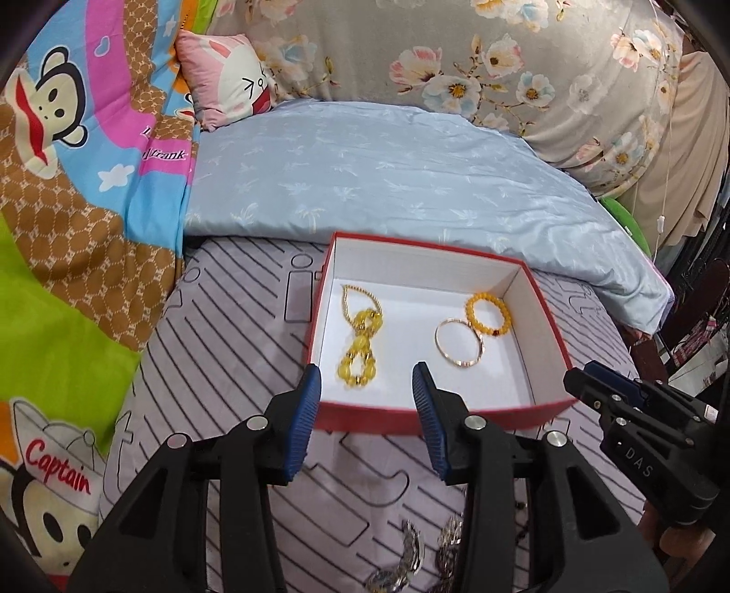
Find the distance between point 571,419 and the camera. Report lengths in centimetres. The camera is 22.5 centimetres from point 571,419.
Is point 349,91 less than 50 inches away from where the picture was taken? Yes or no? Yes.
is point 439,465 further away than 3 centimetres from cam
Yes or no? Yes.
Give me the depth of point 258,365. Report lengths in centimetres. About 23.7 centimetres from the camera.
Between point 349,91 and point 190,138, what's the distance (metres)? Somewhere around 0.673 metres.
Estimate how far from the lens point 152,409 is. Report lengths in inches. Somewhere near 7.1 inches.
